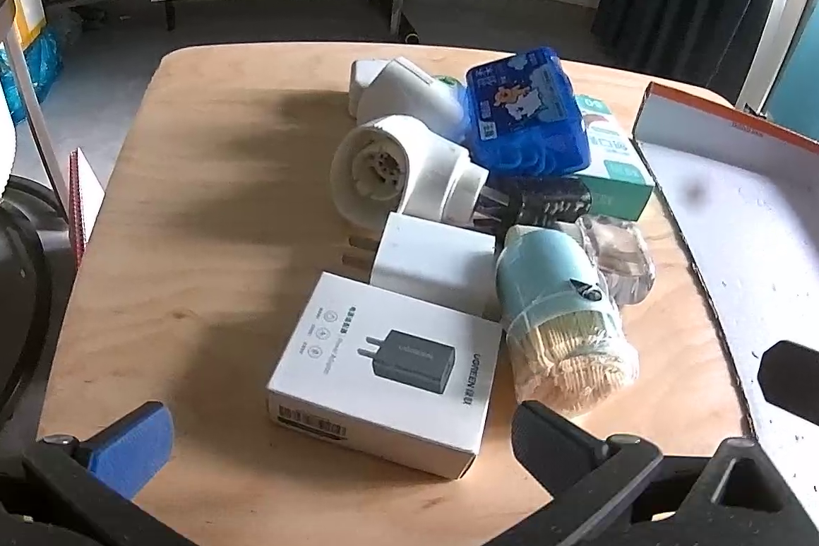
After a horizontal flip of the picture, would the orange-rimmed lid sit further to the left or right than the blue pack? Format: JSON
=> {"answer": "left"}
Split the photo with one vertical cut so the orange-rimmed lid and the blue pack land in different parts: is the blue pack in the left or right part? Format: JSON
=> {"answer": "left"}
